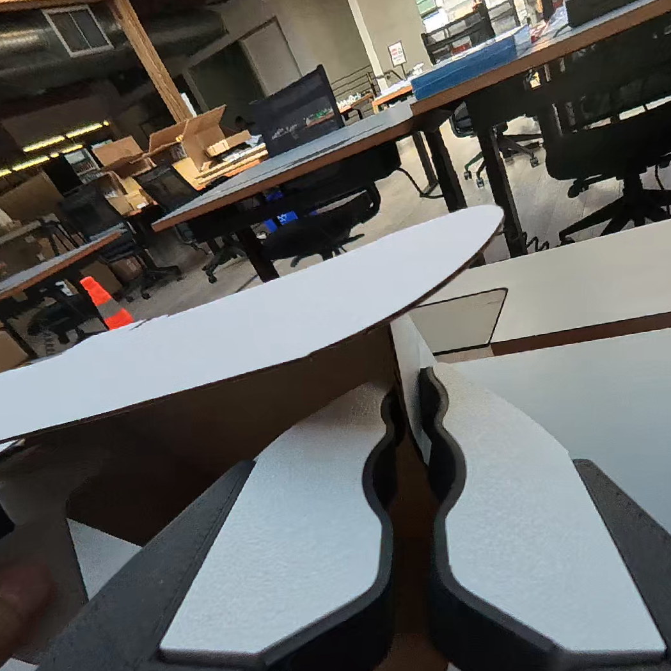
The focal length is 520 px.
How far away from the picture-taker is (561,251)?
0.461 m

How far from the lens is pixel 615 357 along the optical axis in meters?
0.293

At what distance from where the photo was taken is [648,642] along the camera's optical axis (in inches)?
2.15

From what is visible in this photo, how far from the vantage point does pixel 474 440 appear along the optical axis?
9.5 cm

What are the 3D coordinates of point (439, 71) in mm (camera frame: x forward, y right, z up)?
(1497, 303, 704)

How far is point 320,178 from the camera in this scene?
6.375 feet

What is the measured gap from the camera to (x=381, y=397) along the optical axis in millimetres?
112

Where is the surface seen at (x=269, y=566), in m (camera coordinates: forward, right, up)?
(0.073, -0.009, -0.034)

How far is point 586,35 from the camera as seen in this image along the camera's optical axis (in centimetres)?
126.8

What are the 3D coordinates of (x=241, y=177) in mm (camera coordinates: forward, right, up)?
(2429, -372, 648)

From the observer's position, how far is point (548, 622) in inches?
2.31

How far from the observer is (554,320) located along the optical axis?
1.191ft
